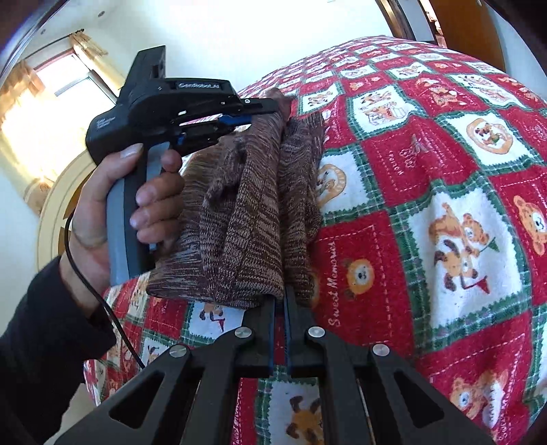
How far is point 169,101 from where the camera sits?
11.2 cm

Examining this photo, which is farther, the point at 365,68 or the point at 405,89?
the point at 365,68

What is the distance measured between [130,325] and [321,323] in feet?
0.896

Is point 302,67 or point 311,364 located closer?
point 311,364

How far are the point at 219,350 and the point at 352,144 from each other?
21.0 cm

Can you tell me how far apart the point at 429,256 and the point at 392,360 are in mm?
68

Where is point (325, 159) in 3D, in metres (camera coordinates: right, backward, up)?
(0.051, -0.201, 0.077)

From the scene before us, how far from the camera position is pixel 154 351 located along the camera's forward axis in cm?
17.4

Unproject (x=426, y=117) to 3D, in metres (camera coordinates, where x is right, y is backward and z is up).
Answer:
(0.155, -0.149, 0.121)

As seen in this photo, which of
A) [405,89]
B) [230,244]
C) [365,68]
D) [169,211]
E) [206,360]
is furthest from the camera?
[365,68]

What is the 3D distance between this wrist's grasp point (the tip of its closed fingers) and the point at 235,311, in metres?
0.044

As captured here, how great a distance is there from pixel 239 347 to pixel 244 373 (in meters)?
0.011

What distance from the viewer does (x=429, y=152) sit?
0.127 m

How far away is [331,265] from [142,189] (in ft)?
0.472

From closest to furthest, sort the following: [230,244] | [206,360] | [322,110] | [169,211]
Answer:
[206,360] < [230,244] < [169,211] < [322,110]

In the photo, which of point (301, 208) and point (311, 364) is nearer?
point (311, 364)

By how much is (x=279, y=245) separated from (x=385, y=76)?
1.211 feet

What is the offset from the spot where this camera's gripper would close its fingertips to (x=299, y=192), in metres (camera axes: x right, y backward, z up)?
(0.017, -0.033, 0.070)

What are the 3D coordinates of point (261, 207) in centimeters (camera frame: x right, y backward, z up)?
(-0.9, -13.1, 1.7)

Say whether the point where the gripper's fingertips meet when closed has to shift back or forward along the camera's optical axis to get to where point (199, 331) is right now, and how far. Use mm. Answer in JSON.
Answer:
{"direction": "forward", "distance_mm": 28}

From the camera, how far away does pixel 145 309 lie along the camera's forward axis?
22.3 cm

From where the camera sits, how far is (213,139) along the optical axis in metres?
0.190

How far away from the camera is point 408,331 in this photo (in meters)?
0.084

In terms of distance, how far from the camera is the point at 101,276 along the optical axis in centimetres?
13.1

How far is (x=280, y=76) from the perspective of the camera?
2.386ft

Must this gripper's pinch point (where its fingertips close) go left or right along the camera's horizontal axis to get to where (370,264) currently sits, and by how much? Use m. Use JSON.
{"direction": "right", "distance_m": 0.056}

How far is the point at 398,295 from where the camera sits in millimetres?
98
